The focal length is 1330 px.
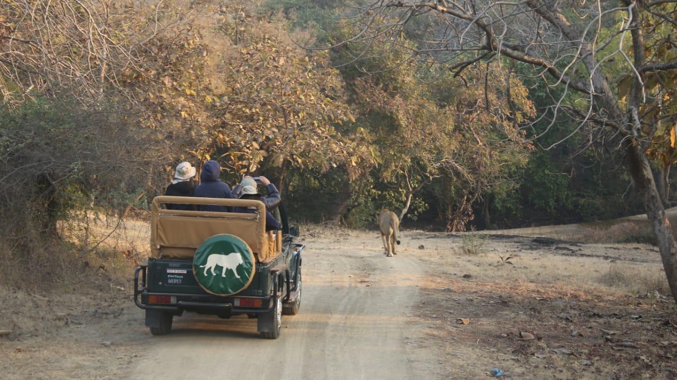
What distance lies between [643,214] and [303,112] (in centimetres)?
2861

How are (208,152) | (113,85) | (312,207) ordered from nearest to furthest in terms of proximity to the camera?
(113,85) → (208,152) → (312,207)

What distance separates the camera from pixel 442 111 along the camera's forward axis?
4947cm

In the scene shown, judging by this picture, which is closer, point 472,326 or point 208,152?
point 472,326

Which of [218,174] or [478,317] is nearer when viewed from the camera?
[218,174]

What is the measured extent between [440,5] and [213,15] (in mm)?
12115

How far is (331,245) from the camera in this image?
127ft

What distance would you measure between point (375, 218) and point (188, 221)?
4632cm

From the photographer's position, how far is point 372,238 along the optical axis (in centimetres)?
4494

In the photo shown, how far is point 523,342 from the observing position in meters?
16.1

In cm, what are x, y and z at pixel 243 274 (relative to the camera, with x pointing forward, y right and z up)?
(1427, -103, -91)

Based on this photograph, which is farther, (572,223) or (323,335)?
(572,223)

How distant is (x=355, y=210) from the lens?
58.8 meters

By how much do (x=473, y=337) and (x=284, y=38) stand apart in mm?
23674

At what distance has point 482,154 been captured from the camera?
169ft

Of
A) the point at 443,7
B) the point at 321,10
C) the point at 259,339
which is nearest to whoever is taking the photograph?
the point at 259,339

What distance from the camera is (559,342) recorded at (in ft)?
53.3

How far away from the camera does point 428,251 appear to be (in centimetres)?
3641

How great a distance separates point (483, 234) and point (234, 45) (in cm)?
1757

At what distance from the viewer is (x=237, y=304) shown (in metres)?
14.5

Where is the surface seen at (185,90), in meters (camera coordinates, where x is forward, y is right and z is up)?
(28.33, -3.26, 2.12)

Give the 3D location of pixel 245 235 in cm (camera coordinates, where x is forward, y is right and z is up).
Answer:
(1474, -104, -50)

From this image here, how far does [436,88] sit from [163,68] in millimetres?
25249
